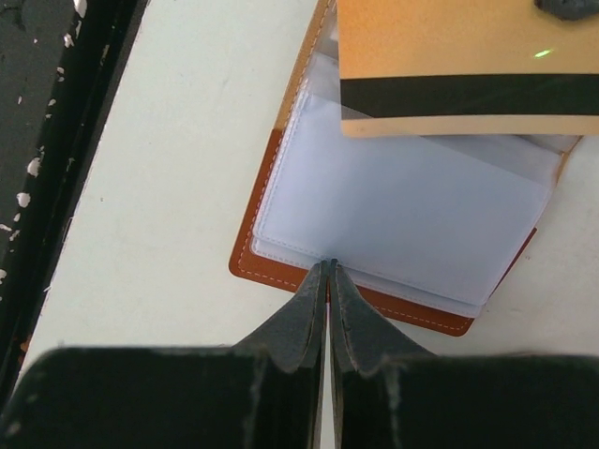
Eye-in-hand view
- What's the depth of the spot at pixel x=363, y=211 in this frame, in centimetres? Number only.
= 14.0
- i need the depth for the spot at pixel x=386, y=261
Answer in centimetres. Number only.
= 14.7
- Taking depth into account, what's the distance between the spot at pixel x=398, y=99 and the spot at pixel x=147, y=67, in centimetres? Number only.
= 7.8
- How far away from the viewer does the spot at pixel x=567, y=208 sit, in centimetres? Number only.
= 15.1
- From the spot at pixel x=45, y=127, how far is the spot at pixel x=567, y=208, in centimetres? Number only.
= 18.8
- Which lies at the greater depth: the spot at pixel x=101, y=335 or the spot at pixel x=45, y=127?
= spot at pixel x=101, y=335
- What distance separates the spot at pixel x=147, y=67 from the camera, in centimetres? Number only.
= 12.9
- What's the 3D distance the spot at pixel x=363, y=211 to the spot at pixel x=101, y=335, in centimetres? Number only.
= 11.7
